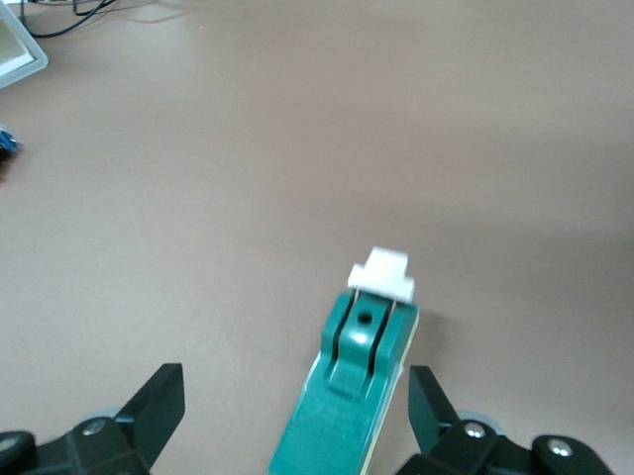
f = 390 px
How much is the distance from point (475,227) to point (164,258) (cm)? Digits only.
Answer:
25.3
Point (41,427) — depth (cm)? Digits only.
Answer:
25.8
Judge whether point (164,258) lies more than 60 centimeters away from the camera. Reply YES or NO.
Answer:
NO
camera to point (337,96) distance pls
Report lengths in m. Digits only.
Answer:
0.421
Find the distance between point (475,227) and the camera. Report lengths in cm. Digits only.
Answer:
28.7
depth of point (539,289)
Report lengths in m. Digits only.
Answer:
0.249
